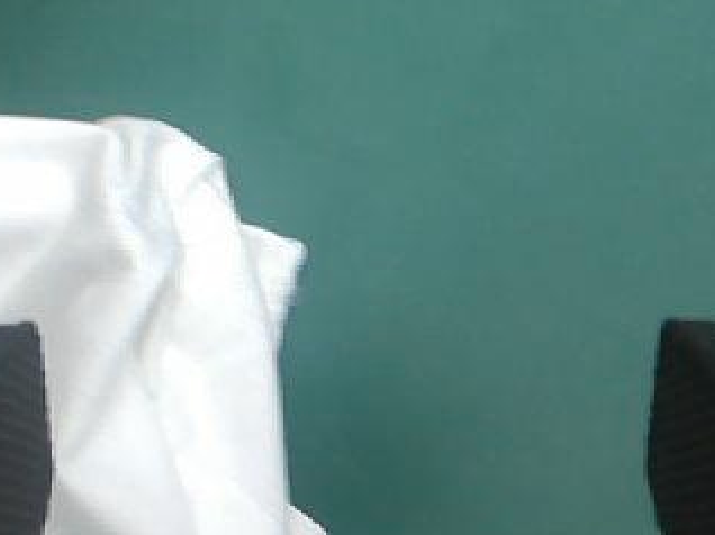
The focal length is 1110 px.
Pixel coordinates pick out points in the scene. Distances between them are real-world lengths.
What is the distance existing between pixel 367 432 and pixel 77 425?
0.07 metres

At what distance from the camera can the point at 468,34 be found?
306mm

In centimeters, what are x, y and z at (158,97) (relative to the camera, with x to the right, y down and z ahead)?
(-5.5, -4.6, 30.0)

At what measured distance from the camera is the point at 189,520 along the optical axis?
0.29 meters

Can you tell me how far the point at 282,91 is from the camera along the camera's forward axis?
0.991 feet

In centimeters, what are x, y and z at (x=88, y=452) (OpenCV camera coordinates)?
(-6.8, 4.6, 28.8)

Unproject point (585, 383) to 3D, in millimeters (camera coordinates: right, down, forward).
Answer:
(59, 29, 299)

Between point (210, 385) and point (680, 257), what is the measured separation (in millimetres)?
129

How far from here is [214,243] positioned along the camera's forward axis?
0.29m

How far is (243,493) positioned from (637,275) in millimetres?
117

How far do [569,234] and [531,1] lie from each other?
67 millimetres

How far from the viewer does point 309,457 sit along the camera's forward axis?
29.3 cm

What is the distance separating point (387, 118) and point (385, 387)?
0.07 meters

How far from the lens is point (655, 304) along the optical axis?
11.86 inches

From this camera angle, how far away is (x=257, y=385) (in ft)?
0.96

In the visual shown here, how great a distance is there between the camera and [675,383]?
11.7cm

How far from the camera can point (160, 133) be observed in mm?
296

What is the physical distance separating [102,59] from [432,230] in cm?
10.2
